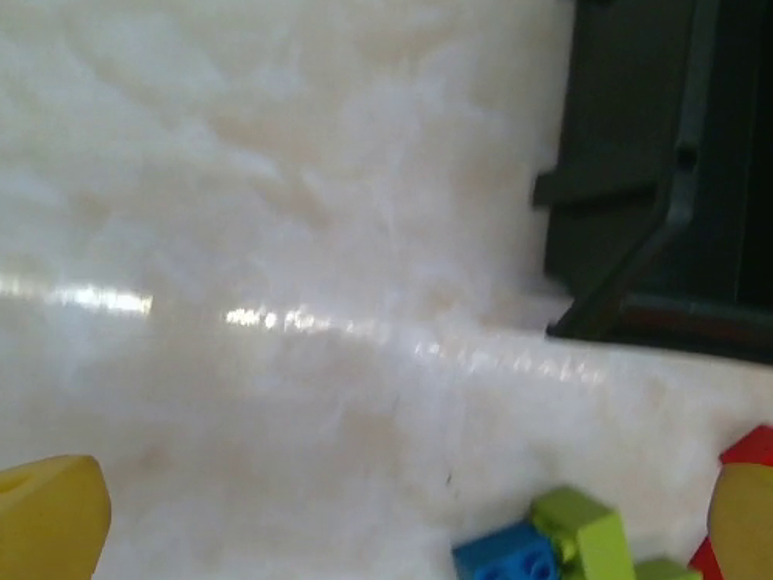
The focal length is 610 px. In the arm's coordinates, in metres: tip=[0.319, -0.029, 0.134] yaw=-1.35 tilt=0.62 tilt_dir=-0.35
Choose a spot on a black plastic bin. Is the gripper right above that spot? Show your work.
Black plastic bin: pixel (725, 194)
Going straight down, the gripper lands at: (280, 387)
Offset right in the image ≈ 0.196 m
Offset up in the image ≈ 0.079 m
Image right, in the arm's axes = (cos(yaw), sin(yaw)) = (cos(-1.35), sin(-1.35)) = (0.219, -0.976)
Image up, in the arm's axes = (-sin(yaw), cos(yaw)) = (0.976, 0.219)
Move = offset right × image right + offset up × image up = 0.196 × (0.219, -0.976) + 0.079 × (0.976, 0.219) = (0.120, -0.174) m
New position = tip + move = (0.319, -0.029) + (0.120, -0.174) = (0.439, -0.203) m
Distance to move = √(0.120² + (-0.174)²) = 0.211 m
Lined up (within 0.02 m)? 0.211 ≥ 0.02, so no
